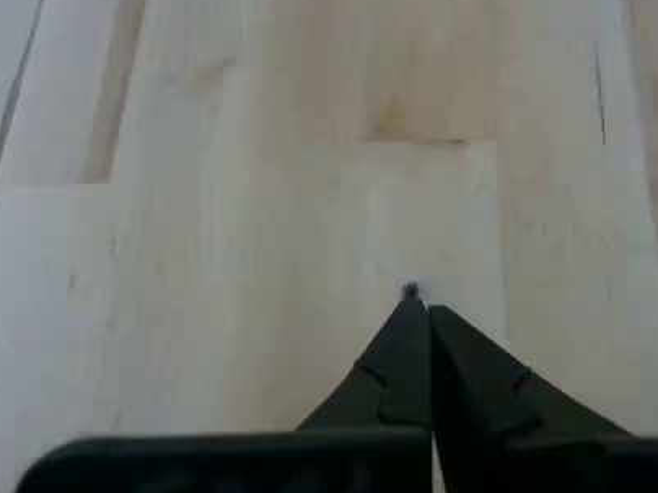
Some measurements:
Find out if pixel <590, 373> is farther than 3.9 inches from the camera
Write 1 for yes and 0 for no. Answer: 1
Along the viewing direction, how far away is pixel <468, 308> in inches? Just the number. Answer: 6.0
Length of the straight line joining pixel <199, 314> and pixel <590, 373> in inches? Just the number. Answer: 4.6
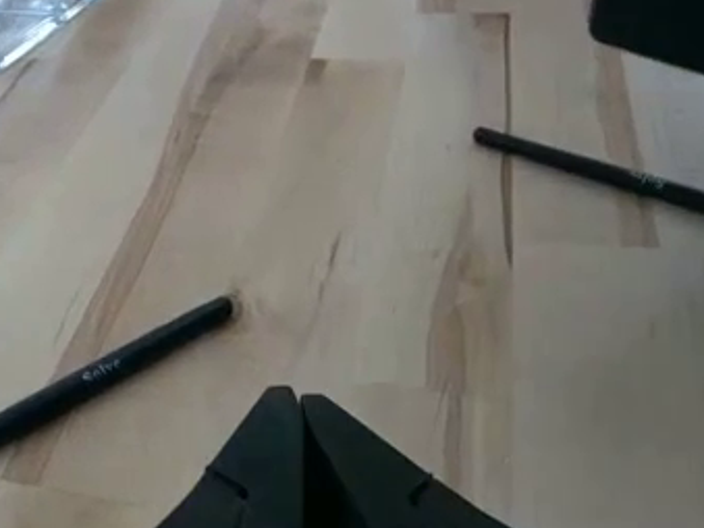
Find out if pixel <607, 362> is farther than 20 inches from the camera
Write 1 for yes and 0 for no. Answer: 0
Along the viewing direction, how far away is pixel <104, 472> in inches? Just the number. Answer: 6.6
Length of the straight line joining pixel <391, 204> and pixel <607, 362> in inches? Just the number. Answer: 3.5
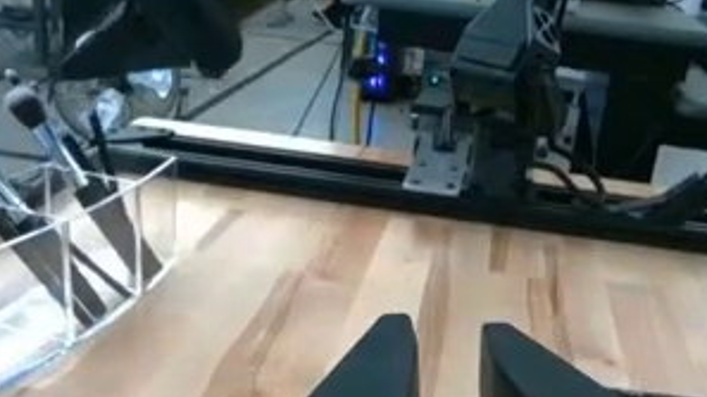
Find out if pixel <191, 110> is farther than 63 inches from the camera
Write 1 for yes and 0 for no. Answer: 1
Along the viewing direction, how far away is pixel <48, 158> in inches? Just the number. Answer: 18.9
Length of the straight line joining pixel <279, 82> and pixel <463, 124> in inches? Just the number. Answer: 130.5
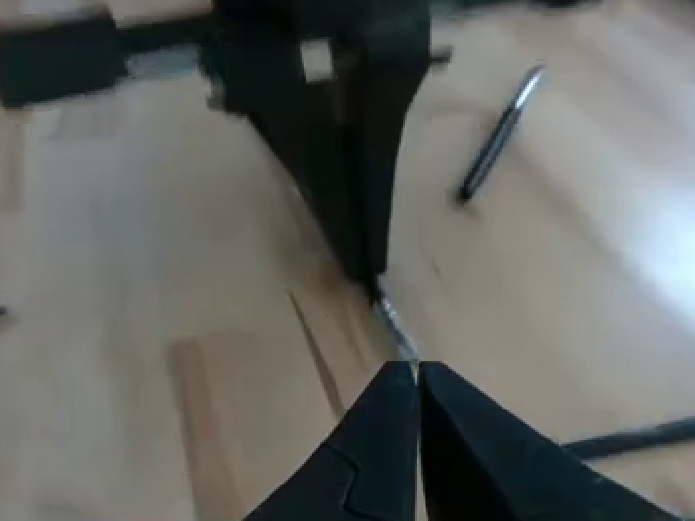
Find out if pixel <415, 137> is farther than 8 inches from the camera
Write 1 for yes and 0 for no. Answer: 1
Along the viewing direction, how far away is pixel <611, 437> in inches? Just the number. Answer: 7.4
Length of the straight line joining pixel <611, 437> and pixel <417, 352> in inches? Just the number. Answer: 2.5
